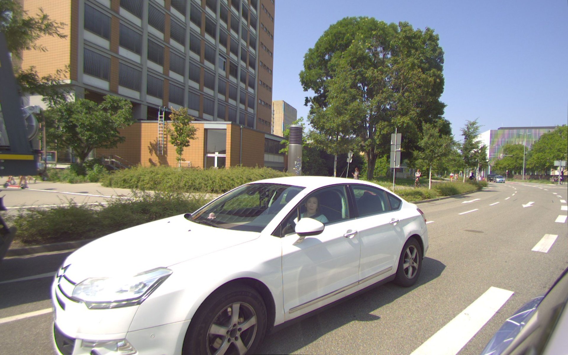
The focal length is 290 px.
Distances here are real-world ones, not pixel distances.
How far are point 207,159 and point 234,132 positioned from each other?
343 centimetres

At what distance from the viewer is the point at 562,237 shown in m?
7.21

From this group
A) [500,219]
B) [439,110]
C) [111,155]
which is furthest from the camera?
[439,110]

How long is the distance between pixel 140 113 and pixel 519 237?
31.7 meters

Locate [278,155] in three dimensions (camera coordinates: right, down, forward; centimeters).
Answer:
(-19, -205, 3413)

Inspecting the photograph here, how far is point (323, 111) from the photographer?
1242 cm

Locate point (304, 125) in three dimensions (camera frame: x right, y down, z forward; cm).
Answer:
(198, -370, 2342)

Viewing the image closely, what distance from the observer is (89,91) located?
6.33 meters

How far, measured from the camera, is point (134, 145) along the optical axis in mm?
26664

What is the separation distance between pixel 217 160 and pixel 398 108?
60.9 feet

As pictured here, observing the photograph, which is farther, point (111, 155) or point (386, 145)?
point (386, 145)

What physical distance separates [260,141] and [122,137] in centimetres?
1207

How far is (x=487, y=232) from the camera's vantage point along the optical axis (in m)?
7.69

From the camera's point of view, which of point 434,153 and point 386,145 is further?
point 386,145

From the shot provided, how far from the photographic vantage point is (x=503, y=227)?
28.5ft

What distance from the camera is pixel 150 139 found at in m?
26.3

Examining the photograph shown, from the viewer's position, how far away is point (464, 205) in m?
14.9

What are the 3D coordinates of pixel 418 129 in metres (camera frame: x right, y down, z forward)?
(13.46, -4.22, 28.66)

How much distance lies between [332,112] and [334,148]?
1.54 m

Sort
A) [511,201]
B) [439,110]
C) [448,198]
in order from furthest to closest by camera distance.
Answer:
[439,110] → [448,198] → [511,201]

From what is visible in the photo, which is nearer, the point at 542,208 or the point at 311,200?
the point at 311,200

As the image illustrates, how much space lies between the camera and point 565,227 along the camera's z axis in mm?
8638

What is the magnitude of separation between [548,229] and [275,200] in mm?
8836
